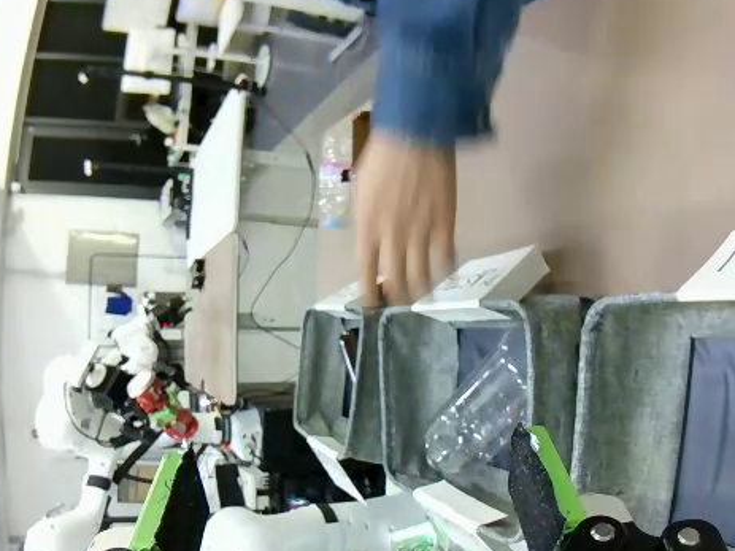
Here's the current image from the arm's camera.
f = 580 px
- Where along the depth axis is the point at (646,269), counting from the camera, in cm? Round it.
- 47 centimeters
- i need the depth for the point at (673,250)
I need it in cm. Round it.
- 45 centimeters
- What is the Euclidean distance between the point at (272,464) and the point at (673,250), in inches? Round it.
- 68 inches
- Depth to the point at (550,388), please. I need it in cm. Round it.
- 47 centimeters
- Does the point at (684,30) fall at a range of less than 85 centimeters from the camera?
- yes
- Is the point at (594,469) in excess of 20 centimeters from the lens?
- yes
